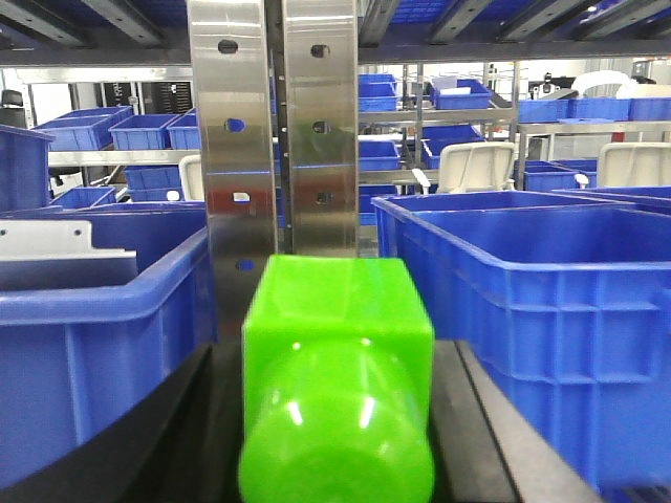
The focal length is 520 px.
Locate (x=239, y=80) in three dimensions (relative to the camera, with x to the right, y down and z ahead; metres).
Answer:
(-0.050, -0.090, 0.314)

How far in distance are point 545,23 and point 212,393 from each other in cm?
101.3

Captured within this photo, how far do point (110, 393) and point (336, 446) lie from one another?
0.230 m

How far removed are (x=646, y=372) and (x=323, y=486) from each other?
0.323 m

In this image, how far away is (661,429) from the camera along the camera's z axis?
330 millimetres

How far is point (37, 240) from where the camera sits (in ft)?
0.909

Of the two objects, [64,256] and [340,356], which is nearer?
[340,356]

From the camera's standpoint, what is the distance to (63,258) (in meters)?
0.270

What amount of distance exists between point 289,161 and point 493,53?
2.938 feet

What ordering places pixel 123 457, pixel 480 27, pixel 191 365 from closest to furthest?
pixel 123 457, pixel 191 365, pixel 480 27

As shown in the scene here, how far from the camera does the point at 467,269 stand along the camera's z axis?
1.307 ft

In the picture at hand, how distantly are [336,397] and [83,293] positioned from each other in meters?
0.212

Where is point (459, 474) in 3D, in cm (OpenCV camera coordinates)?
(2.0, 3.5, 7.4)

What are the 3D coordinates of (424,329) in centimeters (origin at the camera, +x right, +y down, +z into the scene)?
(1.7, 1.7, 8.5)

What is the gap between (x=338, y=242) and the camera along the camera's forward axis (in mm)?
346

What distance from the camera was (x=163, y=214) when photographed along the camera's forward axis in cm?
69.9

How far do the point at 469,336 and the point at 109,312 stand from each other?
0.272 metres

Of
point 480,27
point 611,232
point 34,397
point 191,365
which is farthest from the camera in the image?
point 480,27

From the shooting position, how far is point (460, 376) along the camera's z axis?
0.095 m

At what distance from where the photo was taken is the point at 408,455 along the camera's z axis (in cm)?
7.5

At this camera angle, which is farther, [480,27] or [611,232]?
[480,27]

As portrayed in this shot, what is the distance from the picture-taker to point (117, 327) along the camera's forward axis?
0.851ft

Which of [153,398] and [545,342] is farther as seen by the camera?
[545,342]
